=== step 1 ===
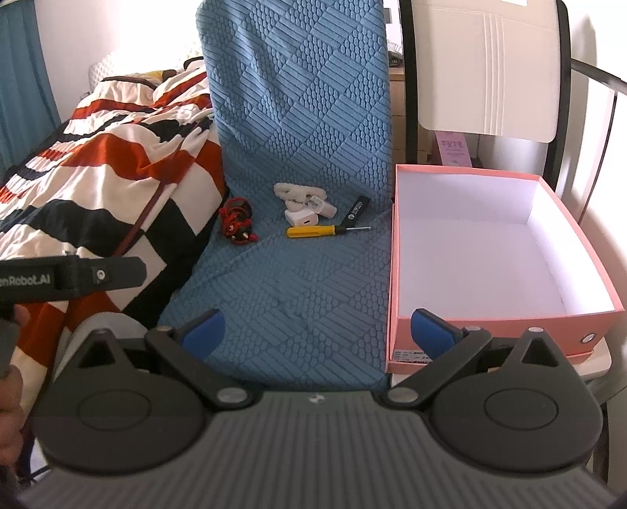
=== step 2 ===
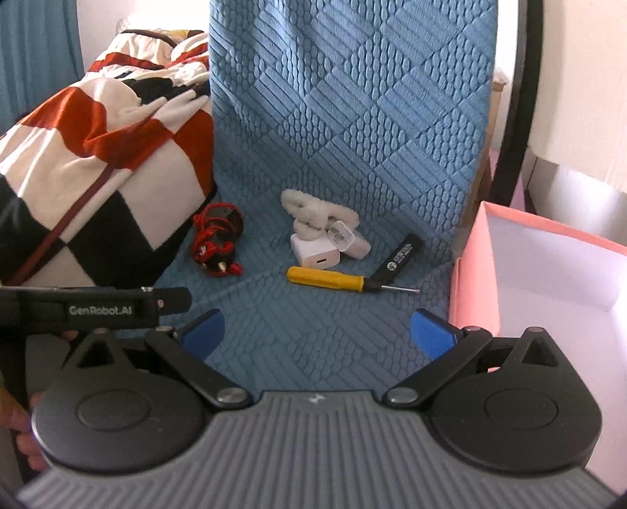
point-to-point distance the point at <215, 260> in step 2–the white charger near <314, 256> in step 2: 124 millimeters
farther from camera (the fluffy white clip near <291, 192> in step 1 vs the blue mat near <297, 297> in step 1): The fluffy white clip
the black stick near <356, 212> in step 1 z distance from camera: 558 millimeters
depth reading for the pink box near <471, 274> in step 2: 287 millimeters
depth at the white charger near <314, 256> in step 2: 354 millimeters
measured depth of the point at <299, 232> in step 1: 541 millimeters
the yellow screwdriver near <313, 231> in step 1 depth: 539 millimeters
